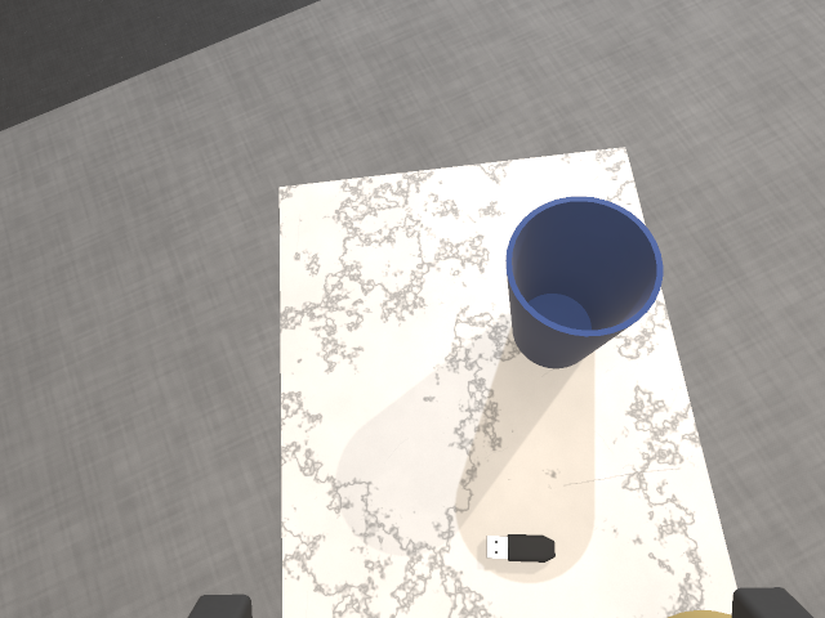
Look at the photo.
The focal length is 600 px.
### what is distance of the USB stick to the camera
The z-distance from the camera to the USB stick is 34.0 cm.

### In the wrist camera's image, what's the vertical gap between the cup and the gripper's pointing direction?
For the arm to point straight at the cup, its up/down shift in the gripper's own frame is 2.9 cm up.

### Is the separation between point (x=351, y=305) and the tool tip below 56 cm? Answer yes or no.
yes

